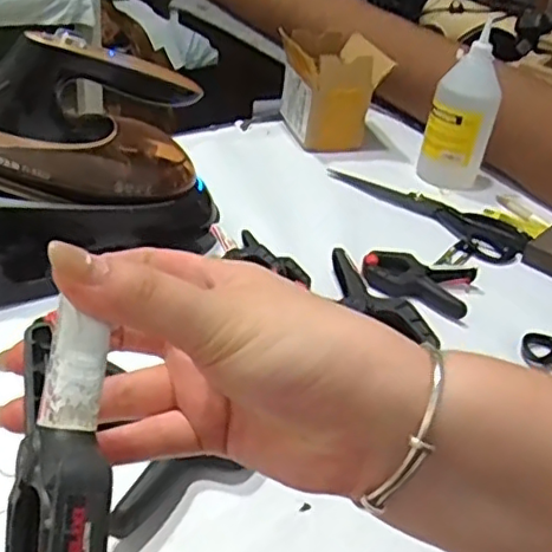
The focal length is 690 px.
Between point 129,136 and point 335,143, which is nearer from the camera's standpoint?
point 129,136

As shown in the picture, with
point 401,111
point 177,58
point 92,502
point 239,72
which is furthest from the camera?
point 177,58

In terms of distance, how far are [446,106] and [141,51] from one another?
4.851 ft

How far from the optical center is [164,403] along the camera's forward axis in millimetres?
282

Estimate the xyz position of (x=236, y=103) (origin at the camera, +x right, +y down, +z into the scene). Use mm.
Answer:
(-89, -394, 1568)

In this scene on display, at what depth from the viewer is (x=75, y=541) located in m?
0.196

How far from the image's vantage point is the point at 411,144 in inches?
37.17

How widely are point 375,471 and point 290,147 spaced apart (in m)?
0.720

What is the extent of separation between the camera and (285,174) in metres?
0.859

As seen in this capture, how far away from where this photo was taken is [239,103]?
155.9cm

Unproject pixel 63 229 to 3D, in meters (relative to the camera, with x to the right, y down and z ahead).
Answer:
(-0.222, -0.048, 0.710)

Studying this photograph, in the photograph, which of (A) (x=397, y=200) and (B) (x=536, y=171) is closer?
(A) (x=397, y=200)

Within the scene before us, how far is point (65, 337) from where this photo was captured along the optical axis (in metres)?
0.226

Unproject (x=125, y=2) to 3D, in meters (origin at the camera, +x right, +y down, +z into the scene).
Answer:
(-0.470, -0.855, 2.141)

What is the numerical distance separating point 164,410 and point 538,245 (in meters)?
0.576

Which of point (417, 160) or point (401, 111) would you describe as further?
point (401, 111)

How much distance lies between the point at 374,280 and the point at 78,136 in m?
0.303

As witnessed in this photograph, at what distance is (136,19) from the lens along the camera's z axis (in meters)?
2.071

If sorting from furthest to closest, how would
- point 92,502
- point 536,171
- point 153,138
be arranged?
point 536,171 > point 153,138 > point 92,502

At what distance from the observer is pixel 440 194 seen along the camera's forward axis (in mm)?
851

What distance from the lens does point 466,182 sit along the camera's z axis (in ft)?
2.915

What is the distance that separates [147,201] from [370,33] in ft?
1.817

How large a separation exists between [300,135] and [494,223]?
29.1 cm
